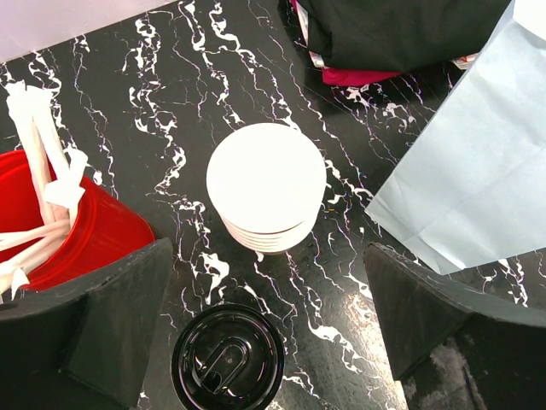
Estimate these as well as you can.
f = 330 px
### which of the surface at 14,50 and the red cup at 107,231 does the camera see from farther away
The surface at 14,50.

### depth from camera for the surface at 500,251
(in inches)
10.9 inches.

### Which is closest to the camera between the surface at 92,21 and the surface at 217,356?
The surface at 217,356.

